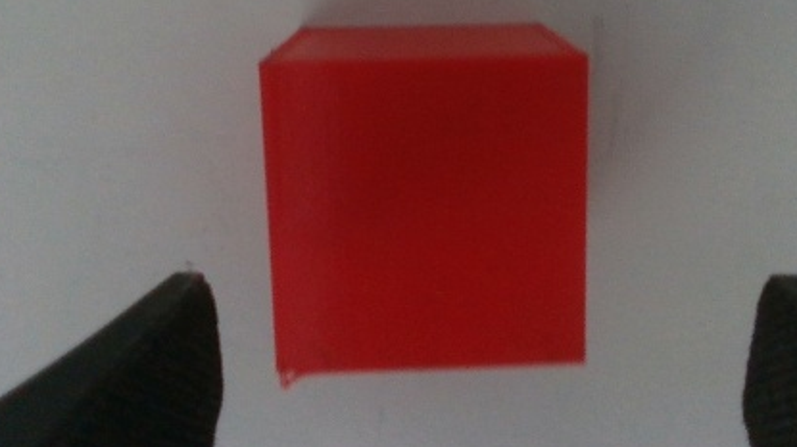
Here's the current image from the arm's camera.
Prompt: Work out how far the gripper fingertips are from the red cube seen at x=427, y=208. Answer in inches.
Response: 0.8

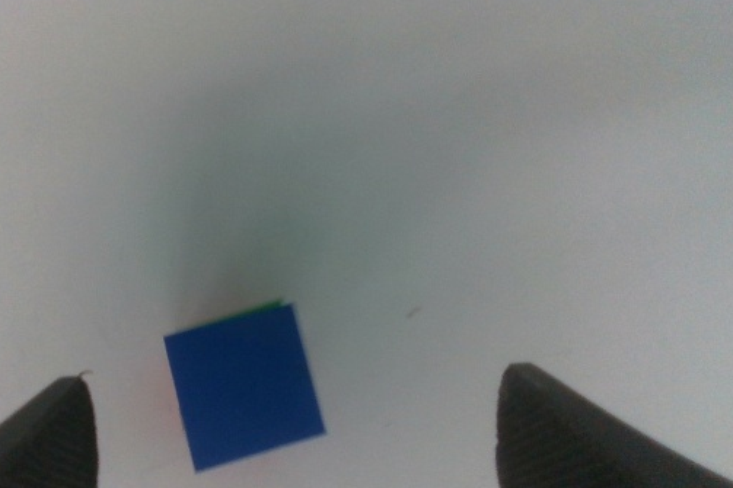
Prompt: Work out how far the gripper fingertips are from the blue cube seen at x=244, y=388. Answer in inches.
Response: 5.1

